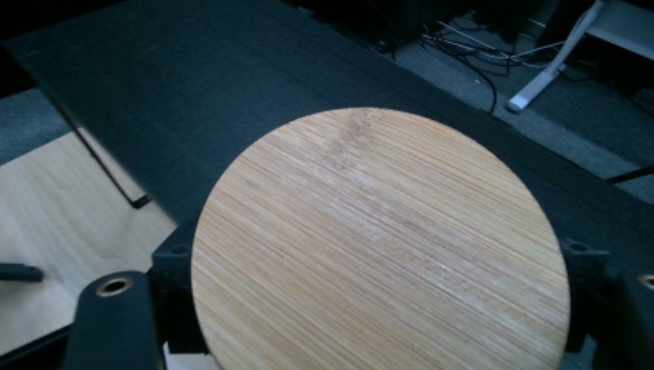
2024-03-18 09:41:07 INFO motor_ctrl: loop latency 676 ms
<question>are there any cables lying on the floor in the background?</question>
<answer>yes, there's a tangle of cables on the floor near the top right.</answer>
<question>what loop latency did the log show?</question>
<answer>676 ms</answer>
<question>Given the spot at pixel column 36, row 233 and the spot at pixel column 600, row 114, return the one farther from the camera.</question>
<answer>The spot at pixel column 600, row 114</answer>
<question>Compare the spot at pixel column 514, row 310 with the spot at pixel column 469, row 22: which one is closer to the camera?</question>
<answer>The spot at pixel column 514, row 310</answer>
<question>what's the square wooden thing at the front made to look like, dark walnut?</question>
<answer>it's actually round, and it has a light, striped bamboo-like grain.</answer>
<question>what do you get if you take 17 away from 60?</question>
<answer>60 minus 17 is 43.</answer>
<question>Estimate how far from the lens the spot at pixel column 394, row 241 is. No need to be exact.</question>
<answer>68 mm</answer>
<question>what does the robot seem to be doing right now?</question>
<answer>it seems to be holding or lining up with a round wooden disc between its gripper fingers.</answer>
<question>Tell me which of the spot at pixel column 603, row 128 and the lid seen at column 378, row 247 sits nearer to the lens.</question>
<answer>The lid seen at column 378, row 247</answer>
